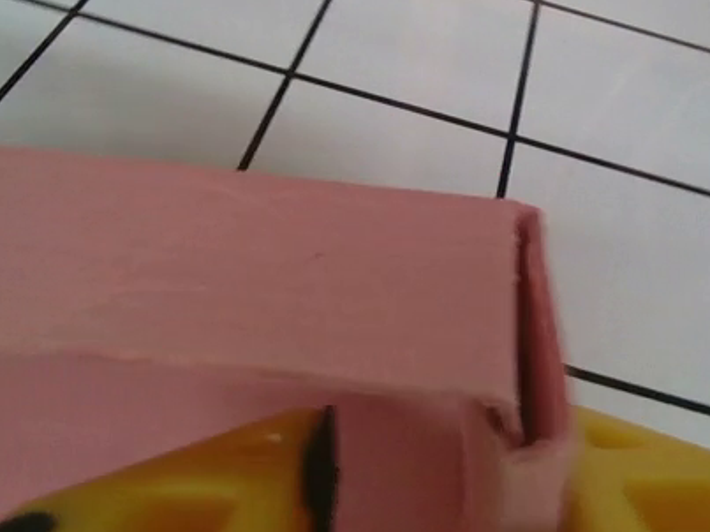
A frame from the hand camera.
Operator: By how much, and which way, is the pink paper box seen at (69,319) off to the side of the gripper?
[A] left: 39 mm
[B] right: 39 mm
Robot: A
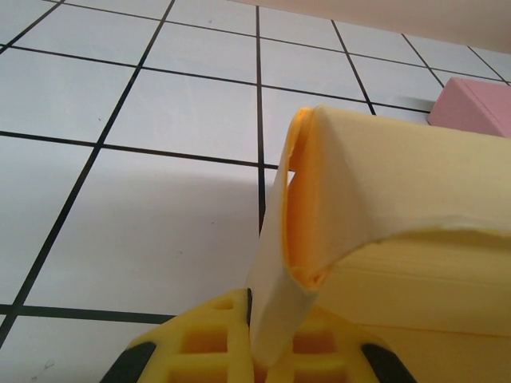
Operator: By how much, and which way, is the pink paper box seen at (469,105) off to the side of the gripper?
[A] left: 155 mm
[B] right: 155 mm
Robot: B
